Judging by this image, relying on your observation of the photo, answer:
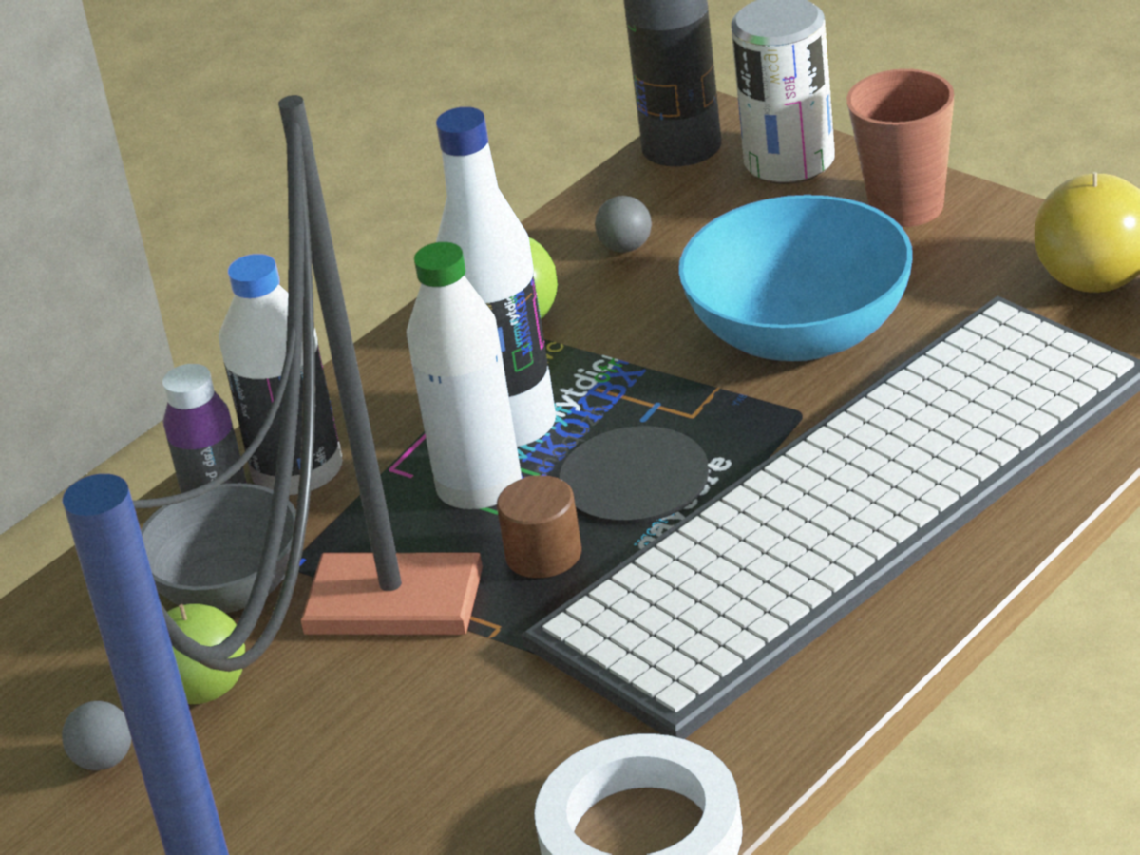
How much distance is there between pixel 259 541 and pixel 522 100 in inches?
91.21

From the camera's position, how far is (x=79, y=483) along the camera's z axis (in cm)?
122.8

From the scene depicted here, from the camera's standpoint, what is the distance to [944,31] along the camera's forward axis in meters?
4.049

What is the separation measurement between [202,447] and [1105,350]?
579 mm

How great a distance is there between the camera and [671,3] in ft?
6.616

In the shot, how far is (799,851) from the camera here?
281.9 cm

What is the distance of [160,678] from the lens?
126.9cm

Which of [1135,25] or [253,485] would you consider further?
[1135,25]

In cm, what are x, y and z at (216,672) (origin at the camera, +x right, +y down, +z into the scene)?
(-20.6, 14.3, 166.0)

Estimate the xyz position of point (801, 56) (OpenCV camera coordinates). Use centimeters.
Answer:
(16.2, -26.0, 199.7)

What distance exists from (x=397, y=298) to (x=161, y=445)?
38.5cm

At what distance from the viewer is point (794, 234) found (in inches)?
76.86

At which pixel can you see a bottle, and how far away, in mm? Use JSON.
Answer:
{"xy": [496, 266], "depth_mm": 1769}

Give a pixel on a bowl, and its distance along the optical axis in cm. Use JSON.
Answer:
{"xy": [796, 275], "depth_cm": 195.1}

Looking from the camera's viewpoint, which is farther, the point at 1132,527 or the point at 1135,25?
the point at 1135,25

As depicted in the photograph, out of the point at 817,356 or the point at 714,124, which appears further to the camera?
the point at 714,124

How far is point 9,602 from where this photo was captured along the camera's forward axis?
1.787 m

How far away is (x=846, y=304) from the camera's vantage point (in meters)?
1.926

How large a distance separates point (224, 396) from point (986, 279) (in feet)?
5.790
